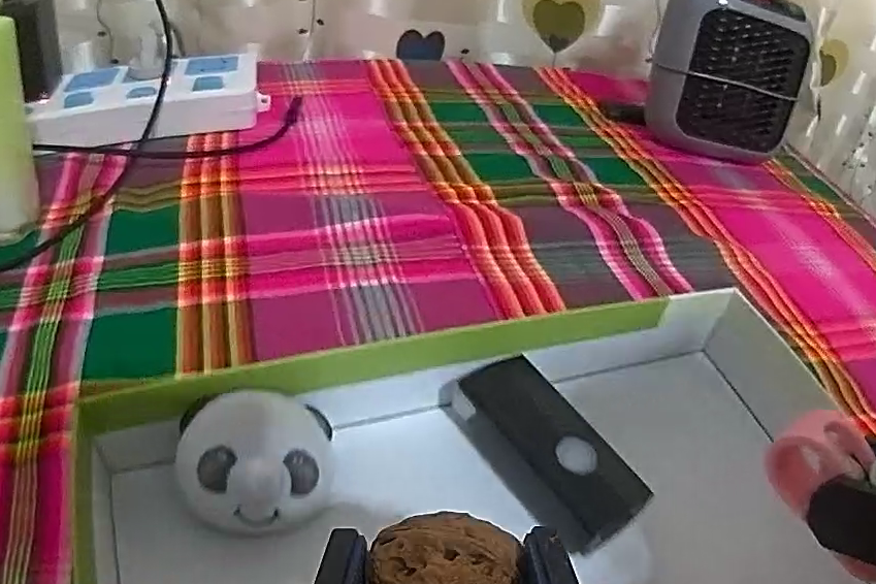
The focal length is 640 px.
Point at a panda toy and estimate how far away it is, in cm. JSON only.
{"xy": [256, 474], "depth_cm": 16.5}
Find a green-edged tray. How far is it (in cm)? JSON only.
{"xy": [744, 345], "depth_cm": 23.4}
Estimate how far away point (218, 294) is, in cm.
24.3
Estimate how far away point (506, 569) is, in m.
0.11
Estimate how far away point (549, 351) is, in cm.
21.7
